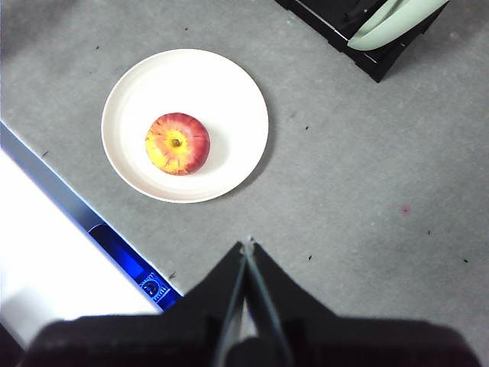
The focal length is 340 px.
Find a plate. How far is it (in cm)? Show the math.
Pixel: (230, 92)
Opposite edges: (101, 126), (268, 126)
Apparent size = 268 − 101 = 167 px
Actual size ≈ 20.1 cm
Distance = focal length × actual size ÷ apparent size = 340 × 20.1 ÷ 167 = 40.9 cm
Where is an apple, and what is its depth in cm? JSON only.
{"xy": [177, 142], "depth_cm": 37.4}
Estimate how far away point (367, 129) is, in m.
0.45
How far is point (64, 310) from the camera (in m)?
0.38
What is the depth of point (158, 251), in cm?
40.4
